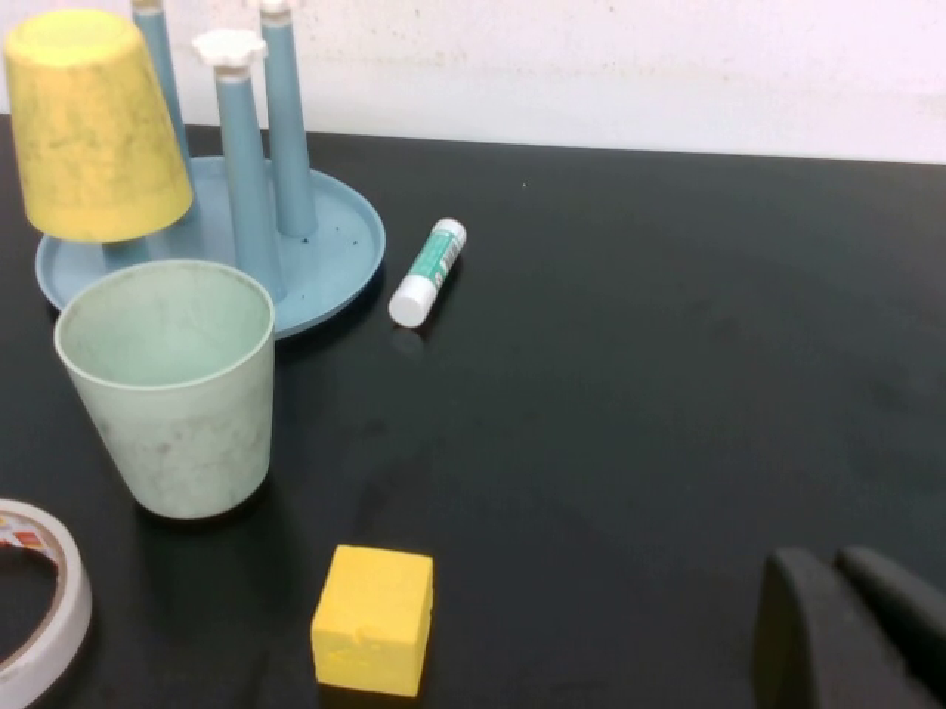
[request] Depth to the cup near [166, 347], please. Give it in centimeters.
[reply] 35.3 centimeters
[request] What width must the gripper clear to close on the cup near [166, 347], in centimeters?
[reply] 6.8 centimeters
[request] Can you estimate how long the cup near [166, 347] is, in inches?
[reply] 3.9 inches
